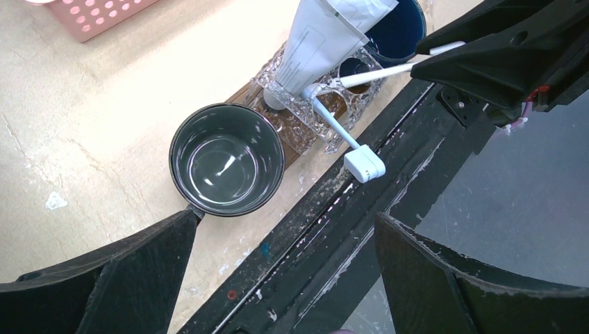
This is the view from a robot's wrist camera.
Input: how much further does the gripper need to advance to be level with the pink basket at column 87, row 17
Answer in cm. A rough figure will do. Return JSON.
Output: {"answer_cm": 21}
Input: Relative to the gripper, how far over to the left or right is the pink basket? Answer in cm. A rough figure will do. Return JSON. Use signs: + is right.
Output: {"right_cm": -19}
